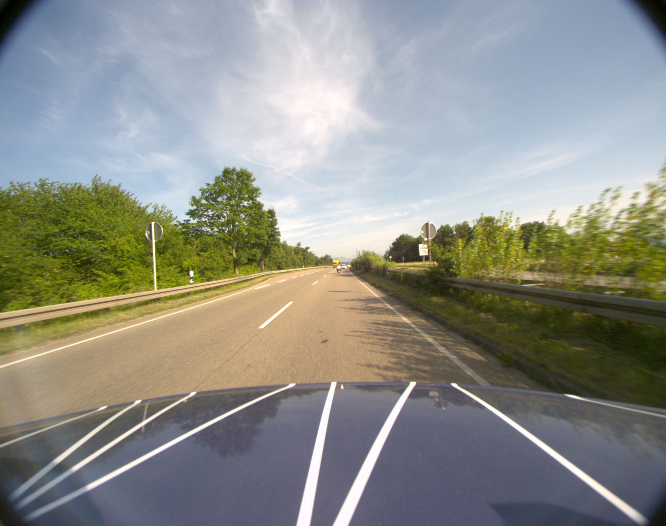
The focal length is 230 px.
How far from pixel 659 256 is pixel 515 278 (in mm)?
2463

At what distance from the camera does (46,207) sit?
817 inches

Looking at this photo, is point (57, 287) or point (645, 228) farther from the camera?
point (57, 287)

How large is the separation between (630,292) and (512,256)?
9.02 feet

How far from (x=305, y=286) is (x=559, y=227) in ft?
49.7

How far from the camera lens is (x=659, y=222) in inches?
108

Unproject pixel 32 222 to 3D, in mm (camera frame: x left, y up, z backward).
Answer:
(26275, 3799, -20357)

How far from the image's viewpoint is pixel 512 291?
5223 mm

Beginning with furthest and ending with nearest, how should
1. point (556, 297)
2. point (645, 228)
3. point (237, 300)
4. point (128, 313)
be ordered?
point (237, 300) → point (128, 313) → point (556, 297) → point (645, 228)

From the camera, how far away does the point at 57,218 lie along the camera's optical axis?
20.7m

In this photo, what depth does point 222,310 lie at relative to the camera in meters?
8.91

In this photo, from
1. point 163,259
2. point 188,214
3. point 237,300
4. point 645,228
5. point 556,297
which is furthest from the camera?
point 188,214

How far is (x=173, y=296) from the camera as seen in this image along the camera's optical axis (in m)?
9.65

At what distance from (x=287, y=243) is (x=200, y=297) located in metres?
42.1

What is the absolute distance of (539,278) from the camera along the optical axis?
442 cm

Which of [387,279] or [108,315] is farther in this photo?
[387,279]

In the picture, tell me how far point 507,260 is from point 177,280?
17.1 m

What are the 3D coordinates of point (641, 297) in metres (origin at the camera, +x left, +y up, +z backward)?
(-4.06, -0.42, -3.09)

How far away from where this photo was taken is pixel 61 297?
8.62 m

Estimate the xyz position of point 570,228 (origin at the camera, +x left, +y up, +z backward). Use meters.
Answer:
(-3.94, 0.61, -3.91)

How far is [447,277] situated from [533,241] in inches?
145

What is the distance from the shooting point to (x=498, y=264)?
214 inches

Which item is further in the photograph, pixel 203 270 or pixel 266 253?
pixel 266 253
